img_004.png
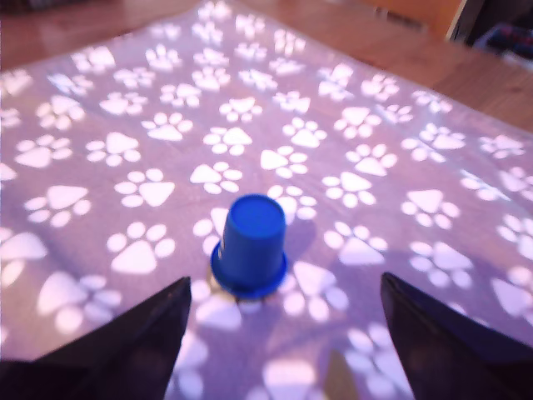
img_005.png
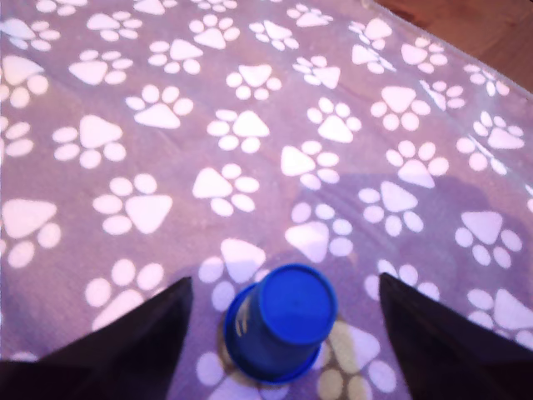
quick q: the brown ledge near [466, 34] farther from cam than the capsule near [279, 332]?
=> yes
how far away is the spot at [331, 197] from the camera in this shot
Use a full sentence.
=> In camera coordinates, the spot at [331, 197] has a depth of 18.7 cm.
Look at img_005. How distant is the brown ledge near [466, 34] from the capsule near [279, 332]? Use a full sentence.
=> The segment joining the capsule near [279, 332] and the brown ledge near [466, 34] has a length of 31.3 cm.
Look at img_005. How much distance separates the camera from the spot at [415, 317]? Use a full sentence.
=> Seen from the camera, the spot at [415, 317] lies at a depth of 10.2 cm.
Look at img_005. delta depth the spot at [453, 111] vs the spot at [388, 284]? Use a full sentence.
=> Subtracting the depth of the spot at [388, 284] from that of the spot at [453, 111] gives 11.9 cm.
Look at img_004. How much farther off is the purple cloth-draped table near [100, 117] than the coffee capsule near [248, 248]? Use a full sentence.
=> From the camera, the purple cloth-draped table near [100, 117] is more distant than the coffee capsule near [248, 248] by 11.3 cm.
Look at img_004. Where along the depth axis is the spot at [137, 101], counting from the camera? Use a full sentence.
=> By my estimate, the spot at [137, 101] is 28.6 cm from the camera.
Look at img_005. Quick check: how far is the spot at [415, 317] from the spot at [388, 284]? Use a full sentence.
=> Between the spot at [415, 317] and the spot at [388, 284], the distance is 1.9 cm.
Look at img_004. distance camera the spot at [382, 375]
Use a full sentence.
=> Measured from the camera, the spot at [382, 375] is 15.5 cm away.
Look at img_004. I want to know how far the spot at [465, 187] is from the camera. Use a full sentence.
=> Relative to the camera, the spot at [465, 187] sits at a depth of 24.5 cm.
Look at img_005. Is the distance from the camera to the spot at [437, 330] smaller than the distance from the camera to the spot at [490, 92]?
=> yes
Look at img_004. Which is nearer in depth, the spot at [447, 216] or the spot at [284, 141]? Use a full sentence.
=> Depth-wise, of the spot at [447, 216] and the spot at [284, 141], the nearer is the spot at [447, 216].
